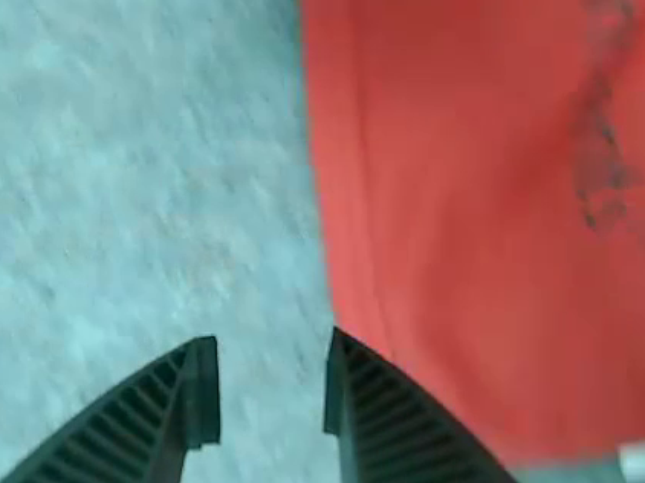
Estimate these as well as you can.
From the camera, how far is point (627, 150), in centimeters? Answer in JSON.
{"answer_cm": 21.1}
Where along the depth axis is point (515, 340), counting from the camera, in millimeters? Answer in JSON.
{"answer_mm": 216}
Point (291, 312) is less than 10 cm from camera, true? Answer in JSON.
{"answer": false}
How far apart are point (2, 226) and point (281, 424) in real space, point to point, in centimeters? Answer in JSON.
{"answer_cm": 11.4}
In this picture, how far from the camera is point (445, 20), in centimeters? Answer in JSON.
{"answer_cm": 20.7}
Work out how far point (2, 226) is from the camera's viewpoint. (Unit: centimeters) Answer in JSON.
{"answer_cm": 22.1}
